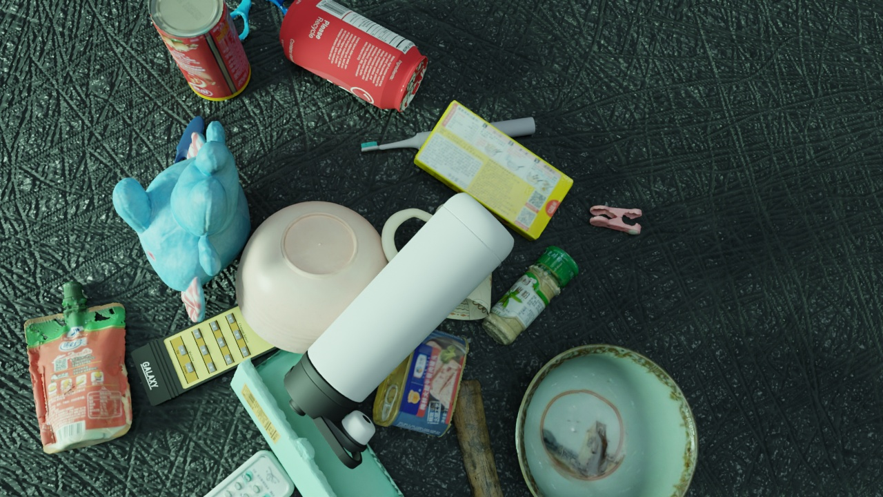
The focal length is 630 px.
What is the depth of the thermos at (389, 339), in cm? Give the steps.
Edges: (476, 200), (316, 426)
Actual span parallel to the image plane ≈ 23.3 cm
Apparent span = √((476 - 316)² + (426 - 200)²) = 277 px
Distance from the camera = focal length · actual span / apparent span = 630 · 23.3 / 277 = 53.0 cm
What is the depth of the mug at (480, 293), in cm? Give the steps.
Edges: (389, 217), (487, 315)
Actual span parallel to the image plane ≈ 13.4 cm
Apparent span = √((487 - 389)² + (315 - 217)²) = 139 px
Distance from the camera = focal length · actual span / apparent span = 630 · 13.4 / 139 = 60.7 cm
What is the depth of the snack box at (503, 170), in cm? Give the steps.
Edges: (433, 129), (556, 211)
Actual span parallel to the image plane ≈ 15.3 cm
Apparent span = √((556 - 433)² + (211 - 129)²) = 148 px
Distance from the camera = focal length · actual span / apparent span = 630 · 15.3 / 148 = 65.1 cm
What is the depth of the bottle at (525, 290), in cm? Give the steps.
Edges: (568, 253), (490, 336)
Actual span parallel to the image plane ≈ 11.4 cm
Apparent span = √((568 - 490)² + (336 - 253)²) = 114 px
Distance from the camera = focal length · actual span / apparent span = 630 · 11.4 / 114 = 63.0 cm
